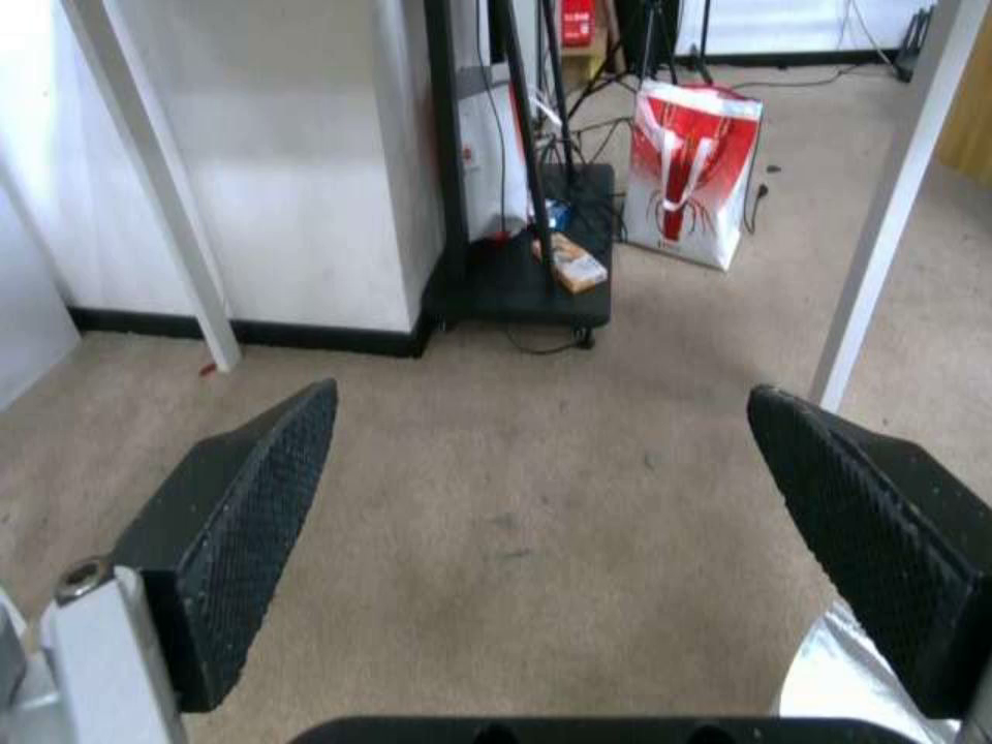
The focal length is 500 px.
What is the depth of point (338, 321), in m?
1.088
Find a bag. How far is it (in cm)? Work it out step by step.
Pixel: (693, 143)
Endpoints: (630, 165), (746, 182)
Apparent size = sqrt((746 - 630)^2 + (182 - 165)^2) = 117 px
Physical size ≈ 26.9 cm
Distance = focal length * physical size / apparent size = 500 * 26.9 / 117 = 115.0 cm
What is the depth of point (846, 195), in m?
1.489
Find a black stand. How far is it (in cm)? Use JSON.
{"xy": [481, 282], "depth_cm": 112.4}
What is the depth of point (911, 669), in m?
0.076
